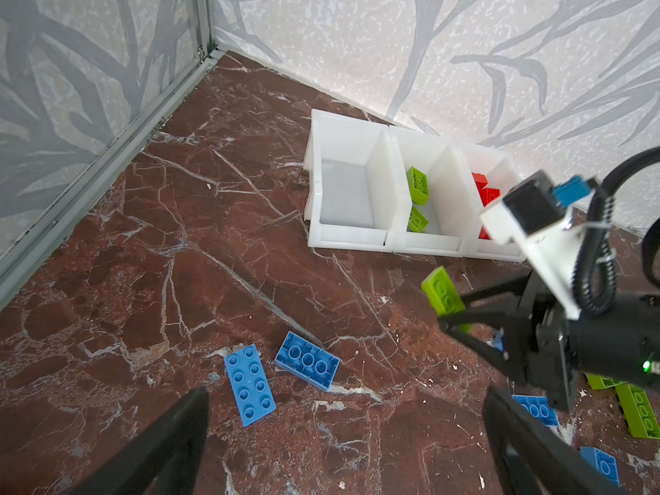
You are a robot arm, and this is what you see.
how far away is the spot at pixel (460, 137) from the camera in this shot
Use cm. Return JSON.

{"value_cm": 59.7}

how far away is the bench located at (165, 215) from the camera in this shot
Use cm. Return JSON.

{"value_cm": 35.6}

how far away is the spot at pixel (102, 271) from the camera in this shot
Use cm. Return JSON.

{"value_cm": 31.1}

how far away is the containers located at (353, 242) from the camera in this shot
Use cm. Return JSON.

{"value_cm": 36.7}

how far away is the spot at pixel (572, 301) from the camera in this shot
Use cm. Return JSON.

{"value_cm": 18.0}

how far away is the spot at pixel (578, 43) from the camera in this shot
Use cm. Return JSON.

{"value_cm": 43.1}

